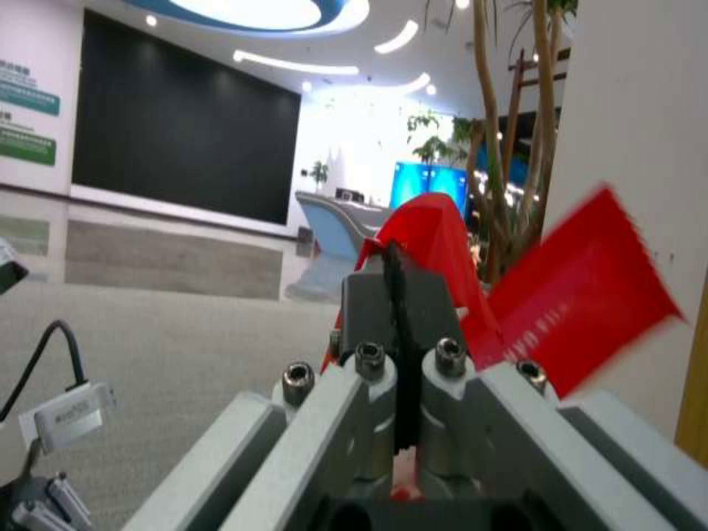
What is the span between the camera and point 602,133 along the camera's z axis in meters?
0.98

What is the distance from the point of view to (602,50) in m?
1.00

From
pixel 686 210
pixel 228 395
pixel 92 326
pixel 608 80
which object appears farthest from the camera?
pixel 92 326

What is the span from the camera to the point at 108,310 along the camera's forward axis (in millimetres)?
1912

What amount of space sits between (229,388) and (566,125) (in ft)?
4.59

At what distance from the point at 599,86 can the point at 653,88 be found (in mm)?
129

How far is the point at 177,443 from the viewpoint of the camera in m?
1.09

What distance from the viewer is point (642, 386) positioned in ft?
2.81

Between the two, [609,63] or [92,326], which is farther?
[92,326]

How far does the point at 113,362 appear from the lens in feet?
4.71

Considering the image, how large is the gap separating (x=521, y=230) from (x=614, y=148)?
572 millimetres

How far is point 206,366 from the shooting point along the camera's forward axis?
5.238 feet

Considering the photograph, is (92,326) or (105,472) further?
(92,326)

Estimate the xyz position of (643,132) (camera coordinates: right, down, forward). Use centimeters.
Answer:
(73.6, -25.4, 90.1)

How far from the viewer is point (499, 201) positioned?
5.071 ft

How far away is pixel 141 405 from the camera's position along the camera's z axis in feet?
4.03

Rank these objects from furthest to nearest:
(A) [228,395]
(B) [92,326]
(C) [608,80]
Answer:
(B) [92,326] → (A) [228,395] → (C) [608,80]

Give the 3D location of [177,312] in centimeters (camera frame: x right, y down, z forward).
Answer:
(-107.1, 21.4, 212.9)

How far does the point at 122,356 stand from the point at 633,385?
1.79m

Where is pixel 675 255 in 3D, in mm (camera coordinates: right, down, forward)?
(751, -17, 828)

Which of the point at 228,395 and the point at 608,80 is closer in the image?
the point at 608,80

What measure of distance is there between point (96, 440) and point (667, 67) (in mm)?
1705

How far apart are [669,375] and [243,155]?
5976 millimetres
